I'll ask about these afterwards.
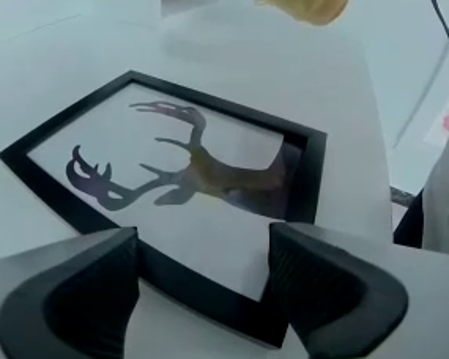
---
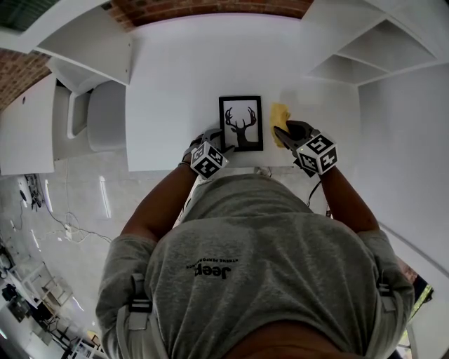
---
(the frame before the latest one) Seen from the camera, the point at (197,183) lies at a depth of 150 mm.
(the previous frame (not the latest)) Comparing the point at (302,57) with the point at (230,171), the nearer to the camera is the point at (230,171).
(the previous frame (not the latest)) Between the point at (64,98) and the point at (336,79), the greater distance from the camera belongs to the point at (336,79).
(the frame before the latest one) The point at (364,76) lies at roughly 293 mm from the camera.
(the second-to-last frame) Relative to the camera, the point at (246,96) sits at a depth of 225 mm.
